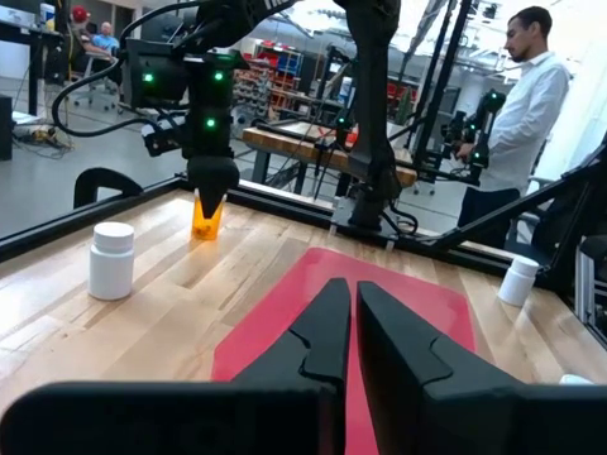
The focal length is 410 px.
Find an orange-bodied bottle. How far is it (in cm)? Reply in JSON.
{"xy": [205, 226], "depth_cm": 59.9}
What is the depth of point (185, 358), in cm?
35.7
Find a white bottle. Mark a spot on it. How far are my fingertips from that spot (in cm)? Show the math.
Where the fingertips would meet: at (357, 303), depth ≈ 11.0 cm
White bottle: at (111, 247), depth ≈ 39.0 cm
Forward = object depth − fingertip depth = 39.0 − 11.0 = 28.0 cm
Right of the fingertips ≈ -20.9 cm
Down from the fingertips ≈ -0.4 cm
Total distance = √(forward² + right² + down²) = √(28.0² + (-20.9)² + (-0.4)²) = 34.9 cm
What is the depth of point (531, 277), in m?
0.615
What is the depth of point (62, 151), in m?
3.507
